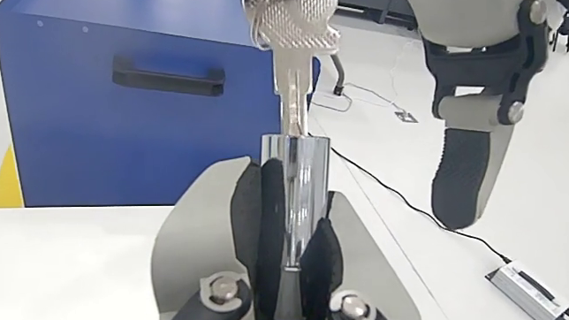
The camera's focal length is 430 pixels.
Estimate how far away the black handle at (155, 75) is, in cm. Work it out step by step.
Physical span ≈ 13.8 cm
Edge pixels: (112, 70), (224, 84)
Apparent span = √((224 − 112)² + (84 − 70)²) = 113 px
Distance from the camera = focal length × physical span / apparent span = 430 × 13.8 / 113 = 52.5 cm
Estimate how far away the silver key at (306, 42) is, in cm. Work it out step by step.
Physical span ≈ 2.2 cm
Edge pixels: (257, 44), (337, 41)
Apparent span = √((337 − 257)² + (44 − 41)²) = 80 px
Distance from the camera = focal length × physical span / apparent span = 430 × 2.2 / 80 = 11.8 cm
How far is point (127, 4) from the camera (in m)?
0.594
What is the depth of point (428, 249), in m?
1.677
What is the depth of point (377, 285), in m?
0.095
